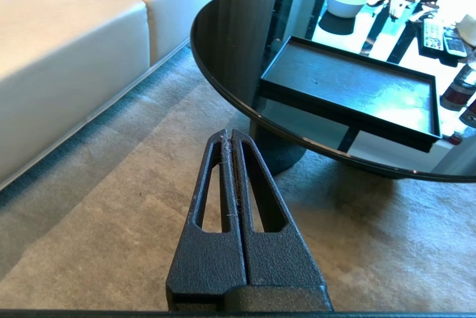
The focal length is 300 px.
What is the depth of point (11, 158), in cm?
80.2
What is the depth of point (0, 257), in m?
0.821
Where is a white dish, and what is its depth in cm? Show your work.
Location: (345, 2)
Edges: (327, 0), (362, 6)
Size in pixels = √((362 − 327)² + (6 − 0)²) = 36 px
Actual size ≈ 10.6 cm
Depth = focal length × actual size ÷ size in pixels = 300 × 10.6 ÷ 36 = 88.3 cm
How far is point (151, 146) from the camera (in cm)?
112.3
